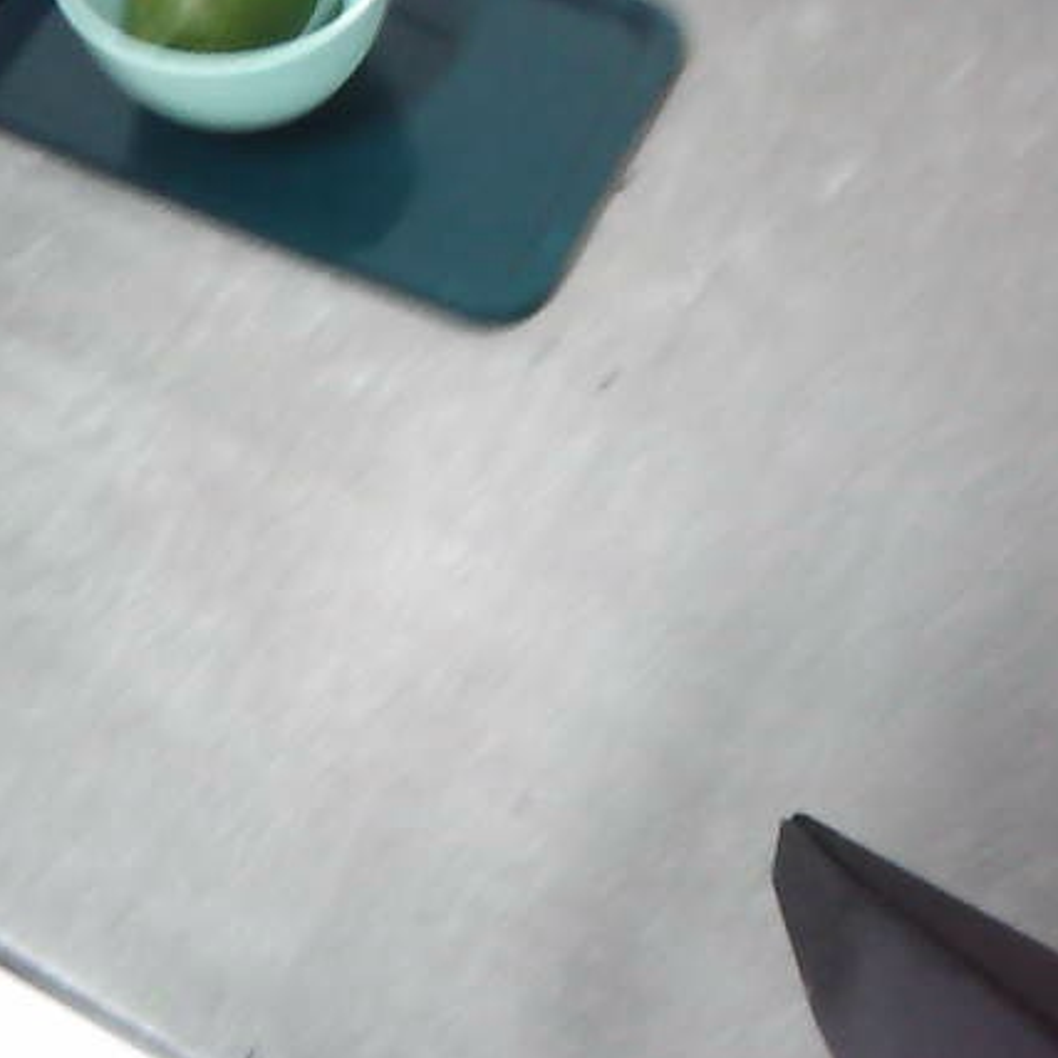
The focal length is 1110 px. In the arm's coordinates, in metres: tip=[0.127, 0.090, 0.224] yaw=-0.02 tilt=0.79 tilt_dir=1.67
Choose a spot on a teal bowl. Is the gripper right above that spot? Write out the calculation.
Teal bowl: pixel (258, 87)
Where the gripper would land: (449, 989)
Offset right in the picture: about -0.058 m
Offset up in the picture: about 0.283 m
Picture right, in the arm's axes = (cos(yaw), sin(yaw)) = (cos(-0.02), sin(-0.02)) = (1.000, -0.020)
Picture up, in the arm's axes = (-sin(yaw), cos(yaw)) = (0.020, 1.000)
Move = offset right * picture right + offset up * picture up = -0.058 * (1.000, -0.020) + 0.283 * (0.020, 1.000) = (-0.052, 0.284) m
New position = tip + move = (0.127, 0.090) + (-0.052, 0.284) = (0.075, 0.374) m
Distance to move = sqrt((-0.052)^2 + 0.284^2) = 0.289 m
Lined up (within 0.02 m)? 0.289 >= 0.02, so no
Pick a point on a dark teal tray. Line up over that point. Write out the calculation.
Dark teal tray: pixel (452, 179)
Where the gripper would land: (449, 989)
Offset right in the picture: about 0.005 m
Offset up in the picture: about 0.280 m
Picture right, in the arm's axes = (cos(yaw), sin(yaw)) = (cos(-0.02), sin(-0.02)) = (1.000, -0.020)
Picture up, in the arm's axes = (-sin(yaw), cos(yaw)) = (0.020, 1.000)
Move = offset right * picture right + offset up * picture up = 0.005 * (1.000, -0.020) + 0.280 * (0.020, 1.000) = (0.011, 0.280) m
New position = tip + move = (0.127, 0.090) + (0.011, 0.280) = (0.138, 0.370) m
Distance to move = sqrt(0.011^2 + 0.280^2) = 0.280 m
Lined up already (within 0.02 m)? 0.280 >= 0.02, so no
